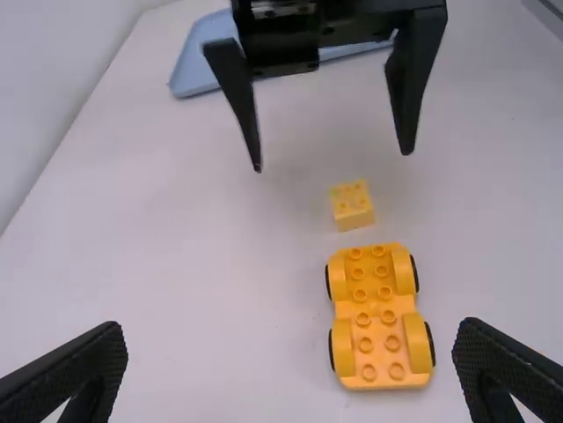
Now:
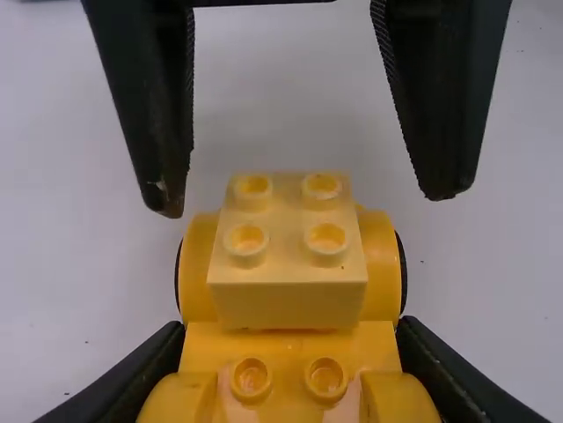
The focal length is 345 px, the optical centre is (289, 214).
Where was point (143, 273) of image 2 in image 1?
[304, 279]
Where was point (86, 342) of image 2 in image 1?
[287, 309]
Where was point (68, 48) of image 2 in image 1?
[223, 139]
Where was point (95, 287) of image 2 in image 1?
[284, 286]
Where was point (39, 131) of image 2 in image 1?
[229, 203]
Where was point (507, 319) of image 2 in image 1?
[474, 297]
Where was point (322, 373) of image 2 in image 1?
[386, 317]
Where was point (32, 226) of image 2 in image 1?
[246, 258]
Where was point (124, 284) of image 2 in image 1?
[296, 284]
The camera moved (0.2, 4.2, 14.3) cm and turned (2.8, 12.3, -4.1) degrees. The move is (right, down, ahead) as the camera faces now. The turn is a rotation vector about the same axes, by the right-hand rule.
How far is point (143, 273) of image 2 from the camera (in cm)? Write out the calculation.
Same point in image 1: (304, 279)
Lens distortion: small
Without the rotation = (304, 279) rotated by (-2.8, -12.3, 4.1) degrees = (224, 296)
Disparity in x = 224 − 143 = 81 px
Pixels from centre = 224 − 289 = -65 px
Depth = (focal length × move right − pixels from centre × move ahead) / disparity = (345 × 0.2 − (-65) × 14.3) / 81 = (69 − (-929.5)) / 81 = 998.5 / 81 = 12.3 cm
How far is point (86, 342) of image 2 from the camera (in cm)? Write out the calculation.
Same point in image 1: (287, 309)
Lens distortion: small
Without the rotation = (287, 309) rotated by (-2.8, -12.3, 4.1) degrees = (203, 327)
Disparity in x = 203 − 86 = 117 px
Pixels from centre = 203 − 289 = -86 px
Depth = (focal length × move right − pixels from centre × move ahead) / disparity = (345 × 0.2 − (-86) × 14.3) / 117 = (69 − (-1229.8)) / 117 = 1298.8 / 117 = 11.1 cm
